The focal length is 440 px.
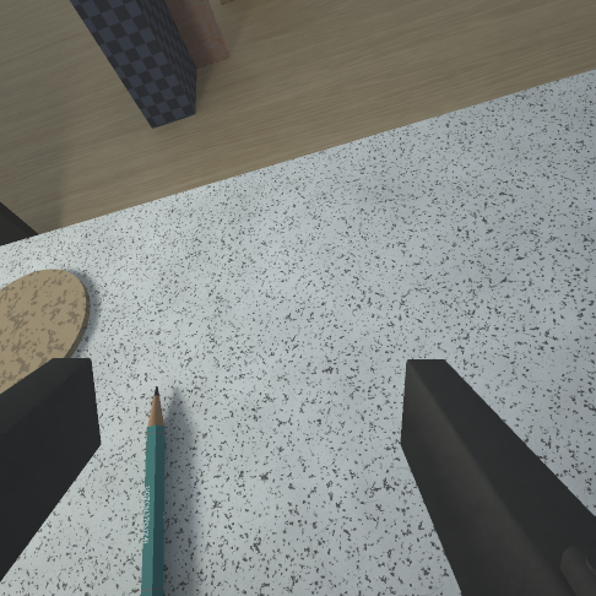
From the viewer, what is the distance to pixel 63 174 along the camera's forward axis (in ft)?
5.930

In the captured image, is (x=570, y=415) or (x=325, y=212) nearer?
(x=570, y=415)

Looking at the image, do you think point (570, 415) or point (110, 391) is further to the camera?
point (110, 391)

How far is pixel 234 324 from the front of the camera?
221 mm

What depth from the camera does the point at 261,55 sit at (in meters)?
1.881

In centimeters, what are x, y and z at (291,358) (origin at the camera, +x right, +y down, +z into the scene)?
(-0.3, 2.8, 20.3)

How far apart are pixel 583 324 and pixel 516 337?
0.026m

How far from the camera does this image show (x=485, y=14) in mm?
1615

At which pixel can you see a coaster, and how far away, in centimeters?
(20, 332), 25.2 centimeters

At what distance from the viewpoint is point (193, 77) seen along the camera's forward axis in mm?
1867

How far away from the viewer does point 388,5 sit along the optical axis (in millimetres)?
1822

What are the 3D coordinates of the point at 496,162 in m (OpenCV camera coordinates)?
(0.105, -0.072, 0.230)

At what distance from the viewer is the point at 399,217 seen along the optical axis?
0.228m

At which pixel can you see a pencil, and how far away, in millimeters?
[153,526], 171 millimeters

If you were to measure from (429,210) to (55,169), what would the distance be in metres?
2.017

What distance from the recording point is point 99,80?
216.9 centimetres

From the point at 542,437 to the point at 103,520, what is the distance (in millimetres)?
179

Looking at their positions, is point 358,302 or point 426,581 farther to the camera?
point 358,302

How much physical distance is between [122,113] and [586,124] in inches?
82.23
